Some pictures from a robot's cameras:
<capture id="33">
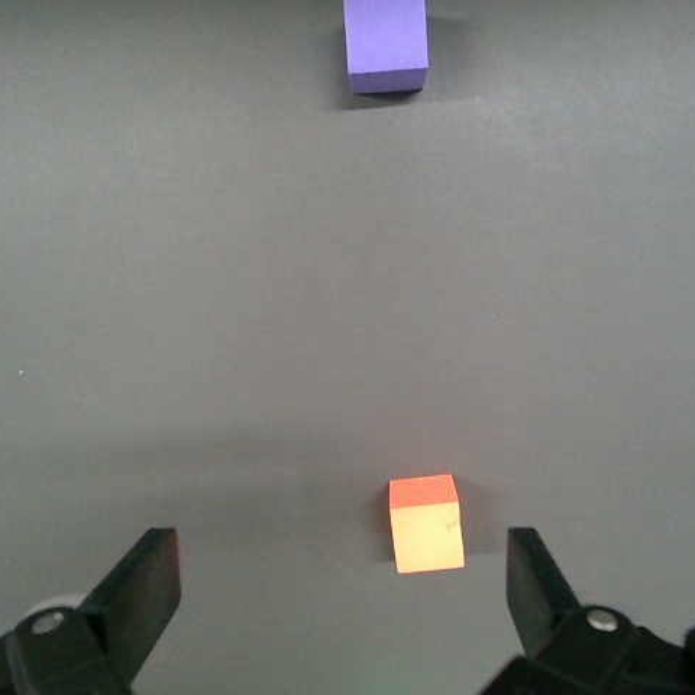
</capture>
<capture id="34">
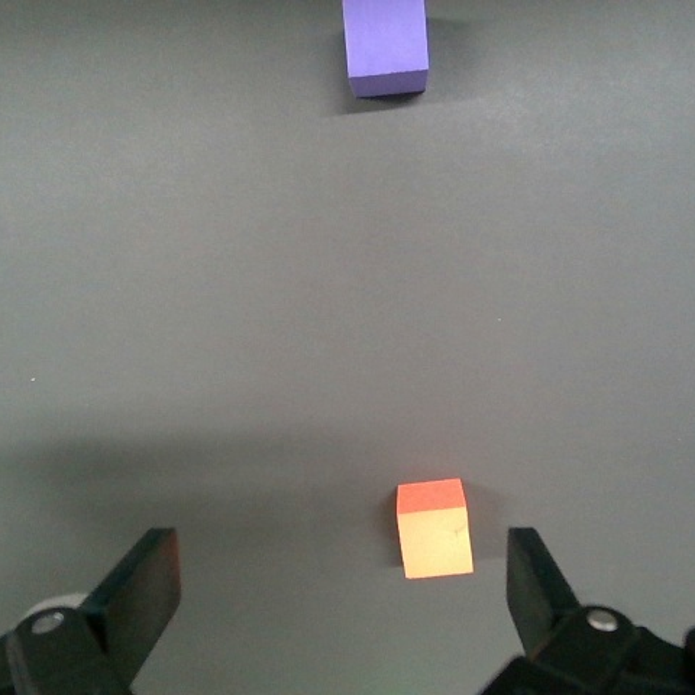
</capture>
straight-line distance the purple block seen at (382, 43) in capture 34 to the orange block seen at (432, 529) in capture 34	15 in.
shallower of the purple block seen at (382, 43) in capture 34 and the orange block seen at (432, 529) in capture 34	The purple block.
